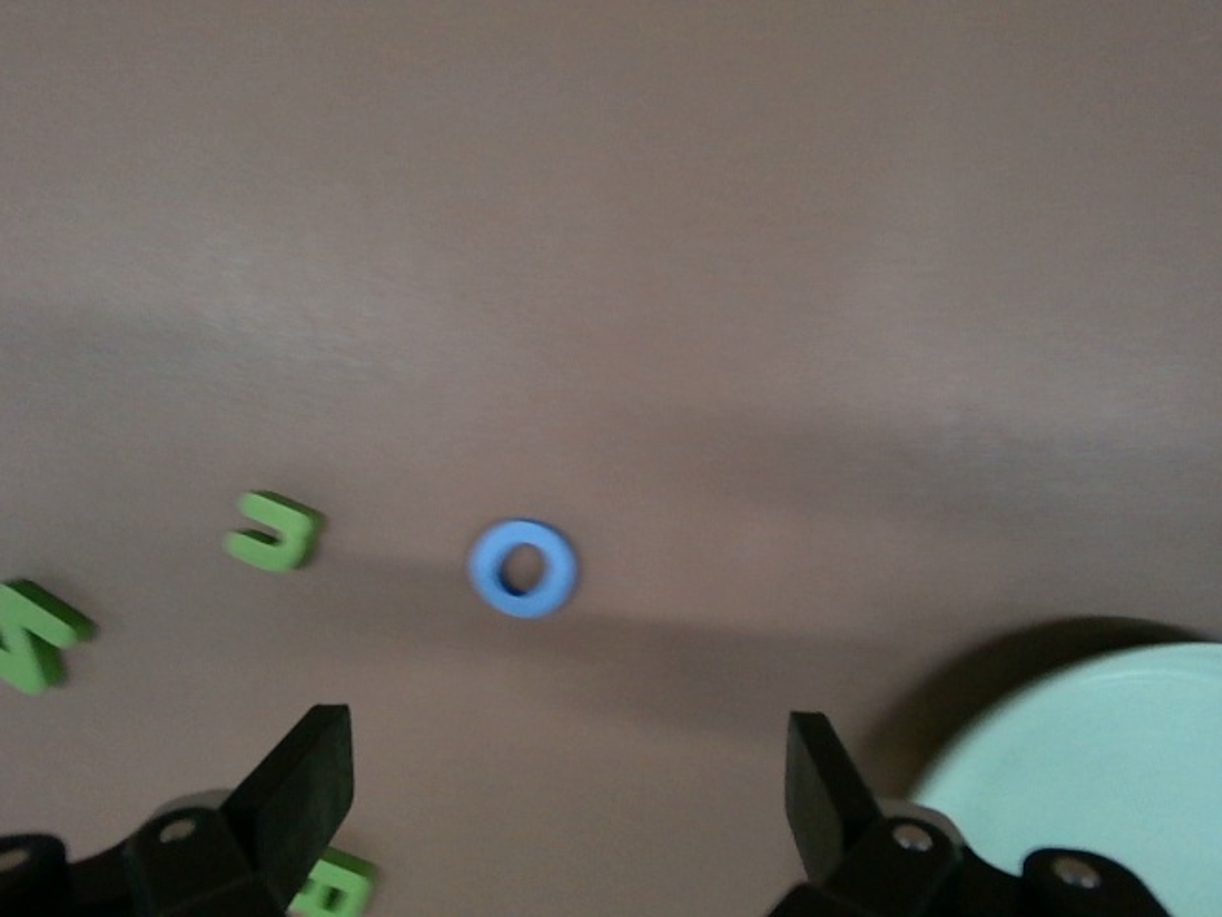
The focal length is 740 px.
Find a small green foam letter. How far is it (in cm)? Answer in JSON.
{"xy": [281, 553], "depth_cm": 24.5}
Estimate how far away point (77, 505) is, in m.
0.252
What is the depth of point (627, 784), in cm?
26.1
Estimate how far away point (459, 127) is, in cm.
23.9
